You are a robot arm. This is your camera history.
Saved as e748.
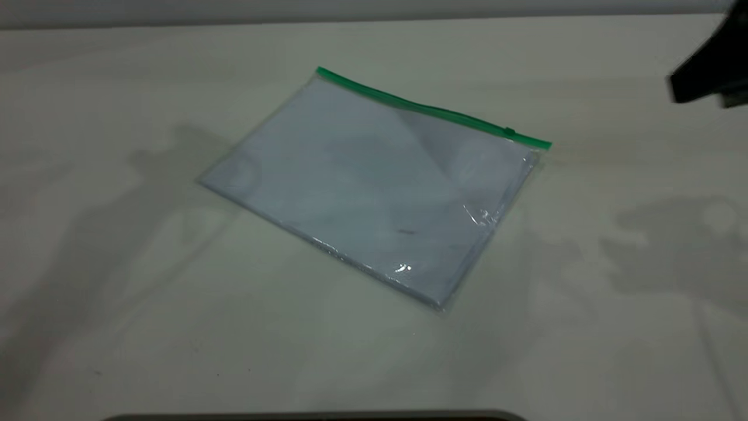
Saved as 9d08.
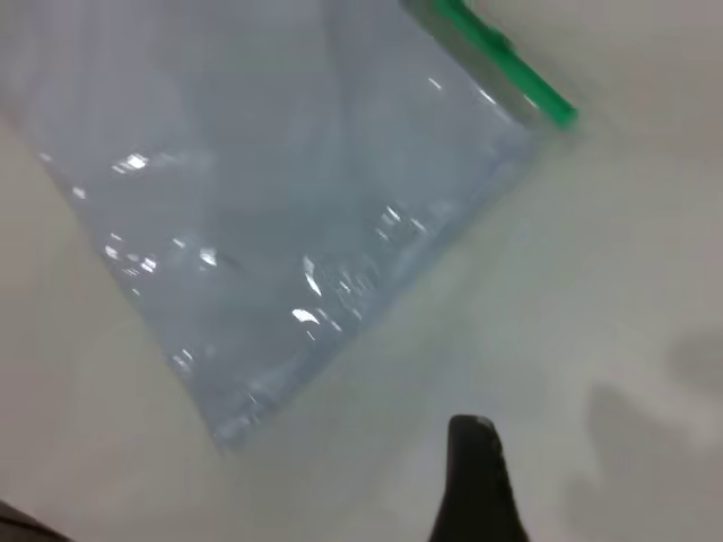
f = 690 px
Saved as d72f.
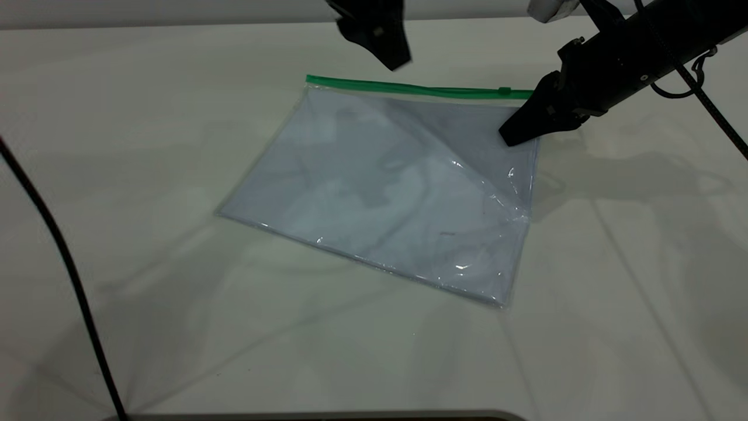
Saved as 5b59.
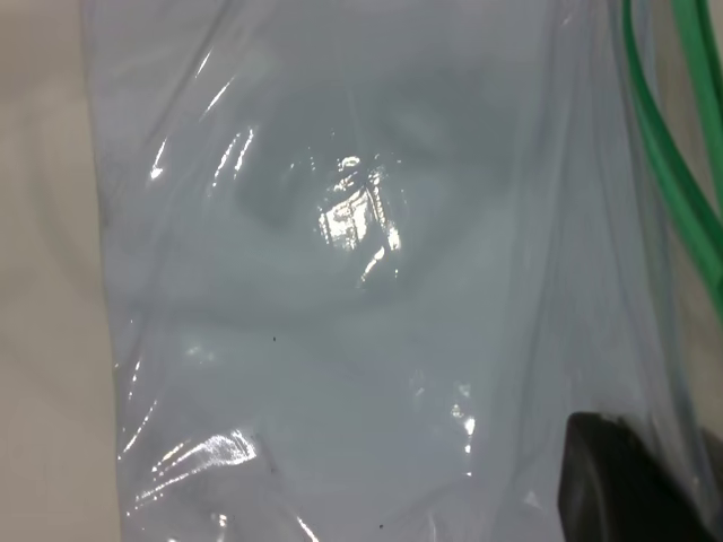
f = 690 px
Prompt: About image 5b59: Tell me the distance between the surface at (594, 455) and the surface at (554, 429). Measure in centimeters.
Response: 7

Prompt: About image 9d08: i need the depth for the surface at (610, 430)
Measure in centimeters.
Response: 29

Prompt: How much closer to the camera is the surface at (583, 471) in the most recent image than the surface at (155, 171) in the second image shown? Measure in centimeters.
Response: 28

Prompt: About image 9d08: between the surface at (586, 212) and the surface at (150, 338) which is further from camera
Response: surface at (150, 338)

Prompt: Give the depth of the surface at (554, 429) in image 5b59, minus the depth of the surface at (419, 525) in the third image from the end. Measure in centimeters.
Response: -13

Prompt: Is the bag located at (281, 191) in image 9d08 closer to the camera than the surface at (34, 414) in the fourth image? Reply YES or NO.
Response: NO

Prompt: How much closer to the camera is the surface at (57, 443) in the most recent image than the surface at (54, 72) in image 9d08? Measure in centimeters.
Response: 16

